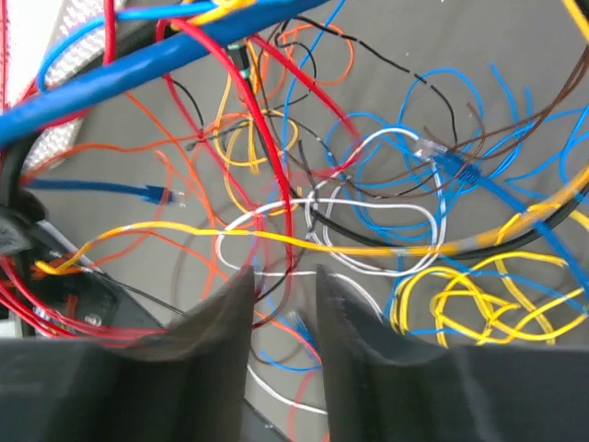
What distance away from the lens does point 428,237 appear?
28.5cm

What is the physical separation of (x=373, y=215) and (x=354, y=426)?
25.4 cm

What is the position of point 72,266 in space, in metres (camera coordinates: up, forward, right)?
(-0.054, 0.456, -0.284)

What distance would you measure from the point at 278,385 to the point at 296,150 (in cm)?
21.9

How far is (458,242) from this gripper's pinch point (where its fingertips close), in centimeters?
18.1

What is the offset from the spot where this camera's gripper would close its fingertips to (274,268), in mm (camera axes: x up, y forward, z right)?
(-22, 194, -15)

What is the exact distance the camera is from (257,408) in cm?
34.0

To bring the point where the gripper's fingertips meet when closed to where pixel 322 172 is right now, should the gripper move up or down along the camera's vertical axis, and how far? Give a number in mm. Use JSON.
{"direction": "up", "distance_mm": 67}

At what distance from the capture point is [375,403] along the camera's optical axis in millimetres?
51

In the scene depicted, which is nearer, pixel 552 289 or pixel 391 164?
pixel 552 289

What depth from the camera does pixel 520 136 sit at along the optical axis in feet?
0.868

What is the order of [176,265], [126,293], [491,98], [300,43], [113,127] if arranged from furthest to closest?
[113,127] > [126,293] > [176,265] > [300,43] > [491,98]

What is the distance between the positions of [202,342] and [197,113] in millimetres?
369

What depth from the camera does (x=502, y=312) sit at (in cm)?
25.9

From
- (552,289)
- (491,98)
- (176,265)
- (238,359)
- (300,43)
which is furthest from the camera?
(176,265)

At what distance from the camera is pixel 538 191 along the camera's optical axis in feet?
0.839

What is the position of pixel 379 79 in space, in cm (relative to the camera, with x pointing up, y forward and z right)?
(12.6, 31.3, 7.4)

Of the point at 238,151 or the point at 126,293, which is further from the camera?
the point at 126,293

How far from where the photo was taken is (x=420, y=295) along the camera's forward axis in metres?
0.286

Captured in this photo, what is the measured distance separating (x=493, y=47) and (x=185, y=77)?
0.313 m

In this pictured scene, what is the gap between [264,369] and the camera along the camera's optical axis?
340 mm

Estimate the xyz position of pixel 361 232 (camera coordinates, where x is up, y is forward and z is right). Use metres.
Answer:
(-0.007, 0.309, 0.057)

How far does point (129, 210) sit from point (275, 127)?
0.697ft

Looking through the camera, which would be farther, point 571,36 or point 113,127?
point 113,127

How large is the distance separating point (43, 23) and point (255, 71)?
25.0 cm

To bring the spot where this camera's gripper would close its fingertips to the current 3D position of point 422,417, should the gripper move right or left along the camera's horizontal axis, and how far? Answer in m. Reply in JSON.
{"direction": "right", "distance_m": 0.016}

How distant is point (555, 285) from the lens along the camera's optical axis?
246 millimetres
